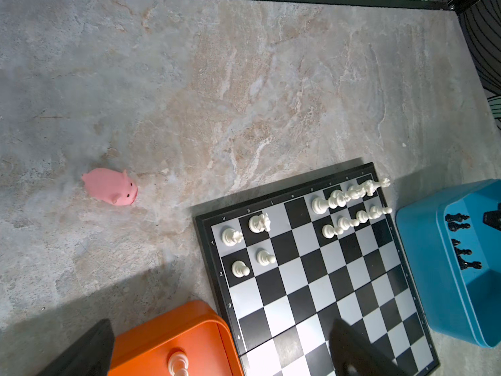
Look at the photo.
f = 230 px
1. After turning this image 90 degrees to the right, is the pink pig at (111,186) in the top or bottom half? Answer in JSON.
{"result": "top"}
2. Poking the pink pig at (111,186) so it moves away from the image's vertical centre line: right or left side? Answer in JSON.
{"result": "right"}
